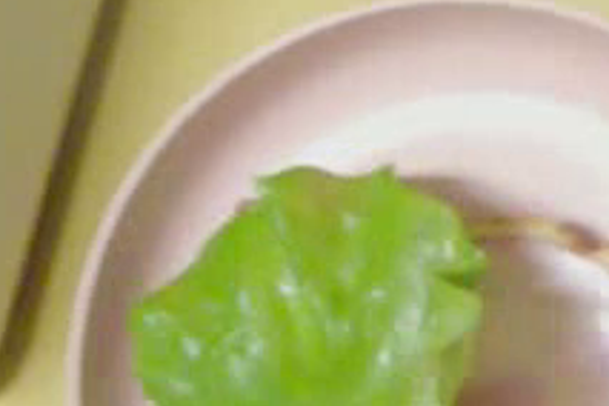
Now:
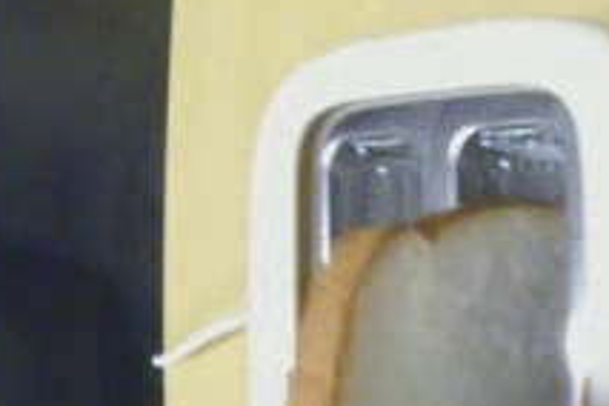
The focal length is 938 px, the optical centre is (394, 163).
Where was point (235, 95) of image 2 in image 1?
out of view
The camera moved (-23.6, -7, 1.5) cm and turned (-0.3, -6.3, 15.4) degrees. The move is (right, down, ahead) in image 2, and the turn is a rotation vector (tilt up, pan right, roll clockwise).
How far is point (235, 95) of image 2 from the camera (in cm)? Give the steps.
In image 1: out of view, so can't triangulate
Depth ≈ 50.9 cm
